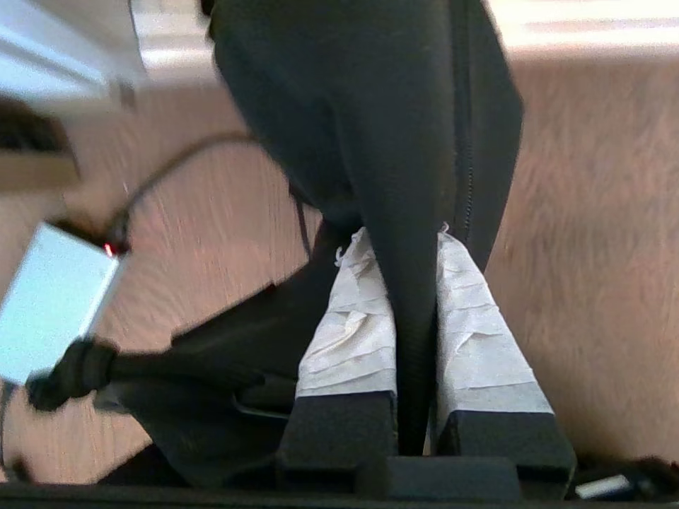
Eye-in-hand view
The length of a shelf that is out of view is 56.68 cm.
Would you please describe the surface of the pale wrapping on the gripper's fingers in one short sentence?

The wrapping is wrinkled, with overlapping layers and frayed ends.

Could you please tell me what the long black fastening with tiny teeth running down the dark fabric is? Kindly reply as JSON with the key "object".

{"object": "zipper"}

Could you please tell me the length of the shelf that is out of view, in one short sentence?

The shelf is 56.68 cm long.

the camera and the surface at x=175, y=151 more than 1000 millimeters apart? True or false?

false

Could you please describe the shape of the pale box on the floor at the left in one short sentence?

The pale box looks rectangular.

